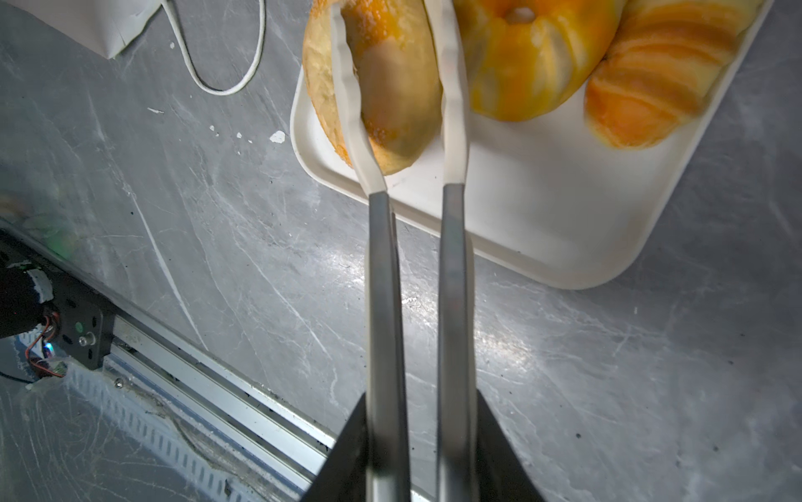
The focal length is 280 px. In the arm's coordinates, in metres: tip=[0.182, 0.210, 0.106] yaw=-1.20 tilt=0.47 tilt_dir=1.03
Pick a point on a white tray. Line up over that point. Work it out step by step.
White tray: pixel (566, 201)
Spot straight below the gripper: (416, 402)
Error right in the image ≈ 0.060 m
Error up in the image ≈ 0.064 m
Image right, in the arm's axes = (cos(yaw), sin(yaw)) = (cos(-1.20), sin(-1.20)) = (0.362, -0.932)
Image up, in the arm's axes = (-sin(yaw), cos(yaw)) = (0.932, 0.362)
Move = error right × image right + error up × image up = 0.060 × (0.362, -0.932) + 0.064 × (0.932, 0.362) = (0.081, -0.033) m
Goal = tip + move = (0.182, 0.210) + (0.081, -0.033) = (0.263, 0.177) m
Distance to move = √(0.081² + (-0.033)²) = 0.087 m
Lined up already (within 0.02 m)? 0.087 ≥ 0.02, so no
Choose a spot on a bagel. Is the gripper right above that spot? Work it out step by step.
Bagel: pixel (388, 34)
Spot straight below the gripper: (416, 402)
Error right in the image ≈ -0.022 m
Error up in the image ≈ 0.130 m
Image right, in the arm's axes = (cos(yaw), sin(yaw)) = (cos(-1.20), sin(-1.20)) = (0.362, -0.932)
Image up, in the arm's axes = (-sin(yaw), cos(yaw)) = (0.932, 0.362)
Move = error right × image right + error up × image up = -0.022 × (0.362, -0.932) + 0.130 × (0.932, 0.362) = (0.113, 0.068) m
Goal = tip + move = (0.182, 0.210) + (0.113, 0.068) = (0.295, 0.278) m
Distance to move = √(0.113² + 0.068²) = 0.132 m
Lined up (within 0.02 m)? 0.132 ≥ 0.02, so no
